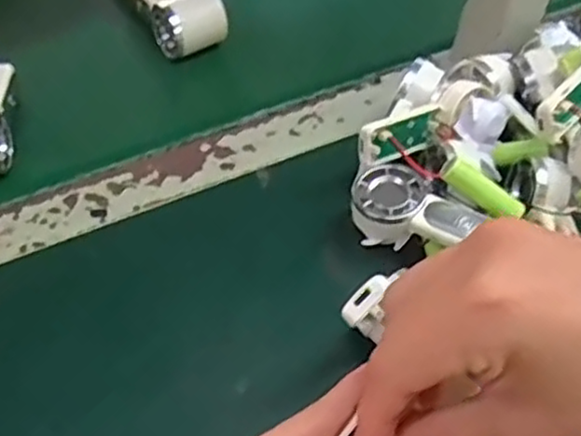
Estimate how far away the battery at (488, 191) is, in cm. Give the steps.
Opposite edges: (446, 163), (521, 218)
Real size ≈ 5.1 cm
Size in the image = √((521 - 446)² + (218 - 163)²) = 93 px
Focal length ≈ 670 px
Distance = focal length · real size / size in the image = 670 · 5.1 / 93 = 36.7 cm
